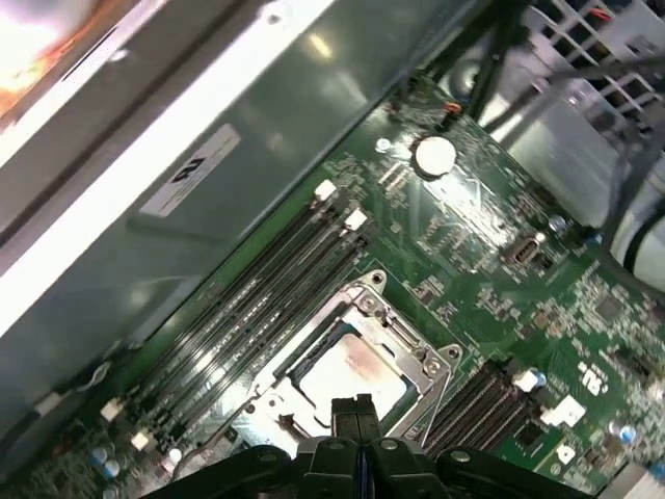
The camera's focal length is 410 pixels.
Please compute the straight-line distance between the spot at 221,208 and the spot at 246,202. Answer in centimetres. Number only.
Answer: 2
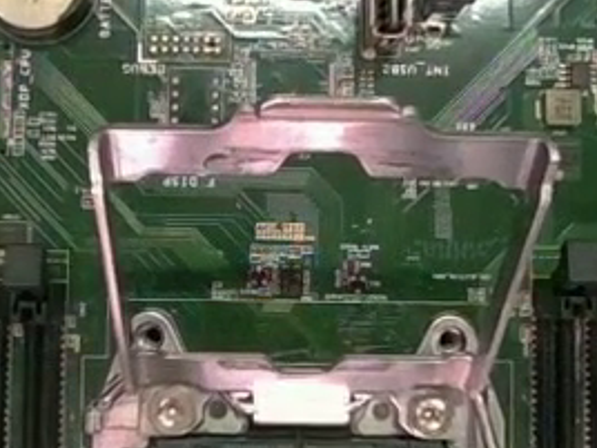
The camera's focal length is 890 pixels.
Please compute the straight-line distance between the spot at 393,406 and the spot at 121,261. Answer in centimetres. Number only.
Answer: 6
